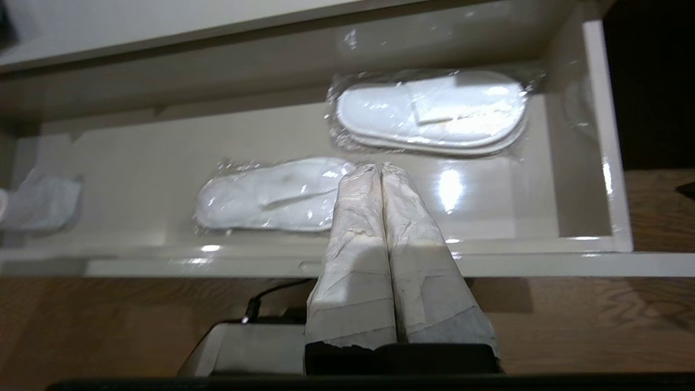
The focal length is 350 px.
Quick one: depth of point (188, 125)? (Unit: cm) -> 65 cm
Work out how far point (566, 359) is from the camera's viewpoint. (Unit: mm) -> 782 mm
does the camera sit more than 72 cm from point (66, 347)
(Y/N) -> Y
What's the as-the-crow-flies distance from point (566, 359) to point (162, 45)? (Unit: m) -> 0.98 m
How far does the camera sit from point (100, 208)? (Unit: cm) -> 66 cm
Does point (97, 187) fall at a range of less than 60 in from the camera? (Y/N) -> Y
